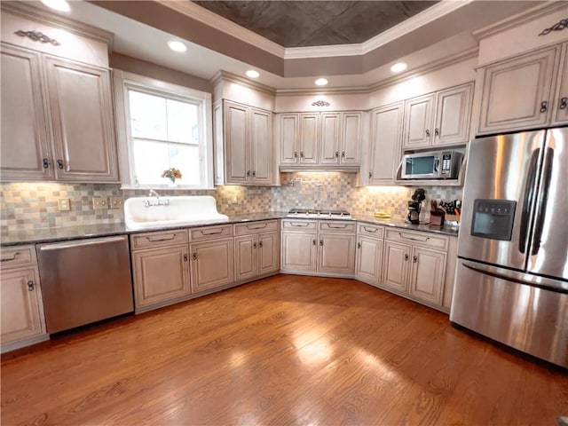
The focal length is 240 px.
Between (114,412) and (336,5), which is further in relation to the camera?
(336,5)

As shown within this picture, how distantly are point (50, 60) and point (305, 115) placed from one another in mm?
2732

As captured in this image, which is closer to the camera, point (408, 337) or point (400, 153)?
point (408, 337)

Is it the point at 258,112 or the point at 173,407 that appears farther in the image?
the point at 258,112

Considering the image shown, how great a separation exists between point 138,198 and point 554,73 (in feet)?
12.7

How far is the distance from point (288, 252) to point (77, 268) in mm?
2348

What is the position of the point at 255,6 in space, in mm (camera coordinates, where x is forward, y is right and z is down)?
(2203, -267, -1907)

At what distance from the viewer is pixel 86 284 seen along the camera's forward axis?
2082 mm

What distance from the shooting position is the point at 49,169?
204 centimetres

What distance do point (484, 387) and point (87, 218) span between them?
362cm

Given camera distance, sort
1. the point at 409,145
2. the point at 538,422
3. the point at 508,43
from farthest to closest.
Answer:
1. the point at 409,145
2. the point at 508,43
3. the point at 538,422

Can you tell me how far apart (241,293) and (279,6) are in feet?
9.89

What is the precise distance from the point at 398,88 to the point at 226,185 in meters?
2.62

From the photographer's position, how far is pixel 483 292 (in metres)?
2.08

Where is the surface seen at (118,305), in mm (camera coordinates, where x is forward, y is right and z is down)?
(2268, -1574, 882)

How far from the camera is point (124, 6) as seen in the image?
6.32 ft

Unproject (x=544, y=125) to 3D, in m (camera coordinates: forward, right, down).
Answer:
(1.82, 1.99, -0.67)

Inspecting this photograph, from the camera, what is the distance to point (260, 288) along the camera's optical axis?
10.0ft

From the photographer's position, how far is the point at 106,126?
2.26 meters

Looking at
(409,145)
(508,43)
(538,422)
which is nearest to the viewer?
(538,422)

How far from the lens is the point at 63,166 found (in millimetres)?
2100

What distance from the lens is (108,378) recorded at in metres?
1.62

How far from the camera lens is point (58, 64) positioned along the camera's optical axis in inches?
79.3
